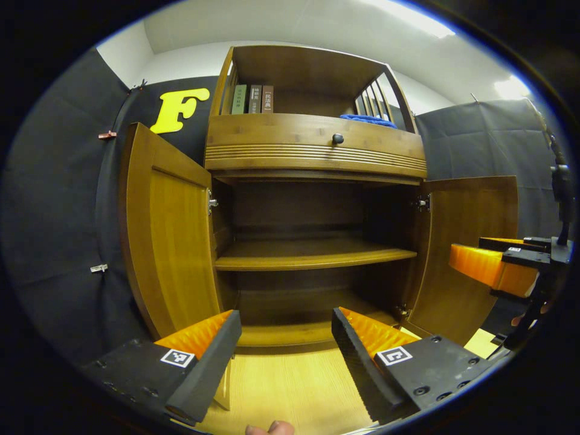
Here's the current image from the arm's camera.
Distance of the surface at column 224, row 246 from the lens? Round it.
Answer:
~21 inches.
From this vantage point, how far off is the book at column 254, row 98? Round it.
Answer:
~23 inches.
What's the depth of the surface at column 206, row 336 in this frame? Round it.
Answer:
~4 inches.
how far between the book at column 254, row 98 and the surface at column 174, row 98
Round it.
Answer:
~21 inches.
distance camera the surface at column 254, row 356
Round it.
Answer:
~18 inches.
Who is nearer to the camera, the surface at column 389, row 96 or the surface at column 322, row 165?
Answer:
The surface at column 322, row 165.
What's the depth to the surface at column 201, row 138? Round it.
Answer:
~30 inches.
